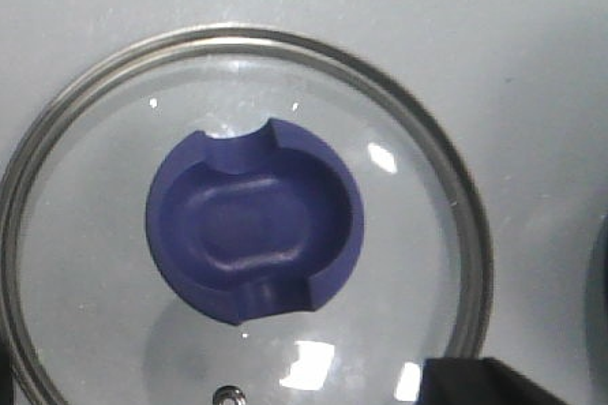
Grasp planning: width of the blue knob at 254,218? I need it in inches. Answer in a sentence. Width-wise, the blue knob at 254,218 comes in at 2.4 in.
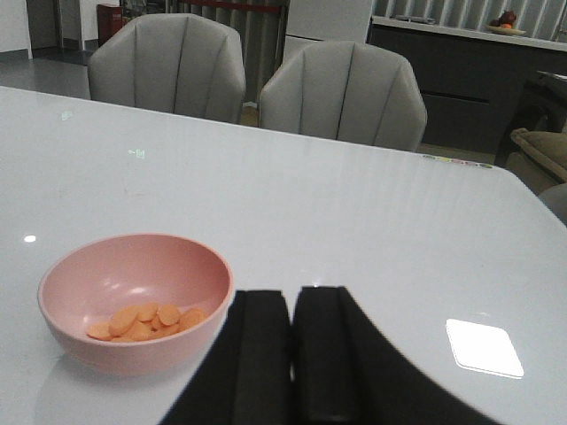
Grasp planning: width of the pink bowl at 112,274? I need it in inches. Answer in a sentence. Width-wise, the pink bowl at 112,274 comes in at 5.0 in.
